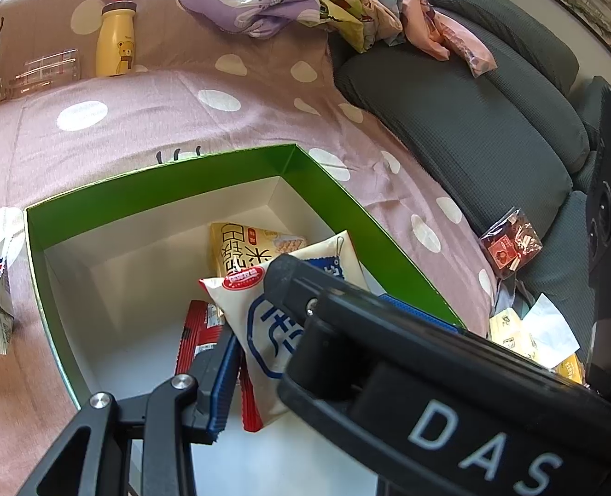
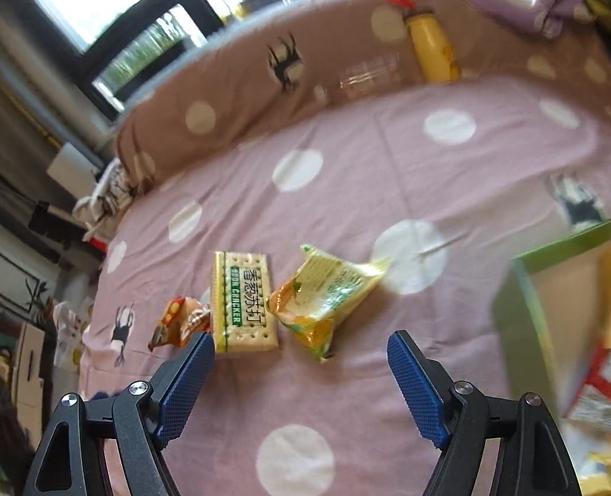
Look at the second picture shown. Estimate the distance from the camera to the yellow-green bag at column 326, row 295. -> The z-distance from the camera to the yellow-green bag at column 326, row 295 is 0.201 m.
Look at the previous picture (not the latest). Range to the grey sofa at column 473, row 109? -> In camera coordinates, the grey sofa at column 473, row 109 has a depth of 0.521 m.
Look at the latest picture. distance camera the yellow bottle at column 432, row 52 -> The camera depth at the yellow bottle at column 432, row 52 is 0.308 m.
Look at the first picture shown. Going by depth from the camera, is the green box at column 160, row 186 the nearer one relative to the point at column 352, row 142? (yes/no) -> Yes
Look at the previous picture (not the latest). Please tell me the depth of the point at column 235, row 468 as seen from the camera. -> The camera's distance to the point at column 235, row 468 comes out to 0.121 m.
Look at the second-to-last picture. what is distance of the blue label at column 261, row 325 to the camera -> From the lens, the blue label at column 261, row 325 is about 0.109 m away.
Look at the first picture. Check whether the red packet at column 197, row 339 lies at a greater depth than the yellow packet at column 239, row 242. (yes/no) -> No
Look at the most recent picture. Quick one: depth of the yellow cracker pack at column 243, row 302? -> The yellow cracker pack at column 243, row 302 is at a depth of 0.231 m.
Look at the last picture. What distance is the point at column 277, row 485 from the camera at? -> From where the picture was taken, the point at column 277, row 485 is about 0.149 m away.
